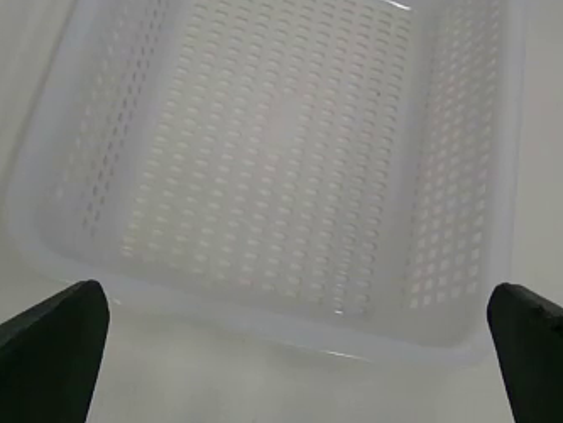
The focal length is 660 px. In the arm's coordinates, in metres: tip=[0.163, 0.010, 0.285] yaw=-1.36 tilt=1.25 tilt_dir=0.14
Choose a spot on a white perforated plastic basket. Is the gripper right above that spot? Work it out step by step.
White perforated plastic basket: pixel (269, 146)
Spot straight below the gripper: (201, 410)
Gap right in the picture ≈ 0.034 m
Gap up in the picture ≈ 0.183 m
Picture right, in the arm's axes = (cos(yaw), sin(yaw)) = (cos(-1.36), sin(-1.36)) = (0.209, -0.978)
Picture up, in the arm's axes = (-sin(yaw), cos(yaw)) = (0.978, 0.209)
Move = gap right * picture right + gap up * picture up = 0.034 * (0.209, -0.978) + 0.183 * (0.978, 0.209) = (0.186, 0.005) m
New position = tip + move = (0.163, 0.010) + (0.186, 0.005) = (0.349, 0.015) m
Length of the move = sqrt(0.186^2 + 0.005^2) = 0.186 m
Lined up (within 0.02 m)? 0.186 >= 0.02, so no
